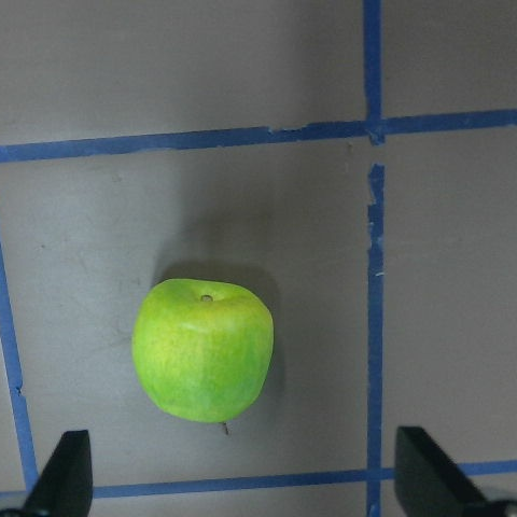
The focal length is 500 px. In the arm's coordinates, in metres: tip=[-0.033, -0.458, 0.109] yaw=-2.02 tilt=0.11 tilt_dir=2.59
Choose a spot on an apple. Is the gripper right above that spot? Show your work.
Apple: at (201, 347)
Going straight down, the gripper lands at: (227, 336)
Offset right in the image ≈ -0.013 m
Offset up in the image ≈ -0.004 m
Image right, in the arm's axes = (cos(yaw), sin(yaw)) = (cos(-2.02), sin(-2.02)) = (-0.434, -0.901)
Image up, in the arm's axes = (-sin(yaw), cos(yaw)) = (0.901, -0.434)
Move = offset right × image right + offset up × image up = -0.013 × (-0.434, -0.901) + (-0.004) × (0.901, -0.434) = (0.002, 0.013) m
Target = tip + move = (-0.033, -0.458) + (0.002, 0.013) = (-0.031, -0.445) m
Length of the move = √(0.002² + 0.013²) = 0.013 m
Lined up (within 0.02 m)? 0.013 < 0.02, so yes
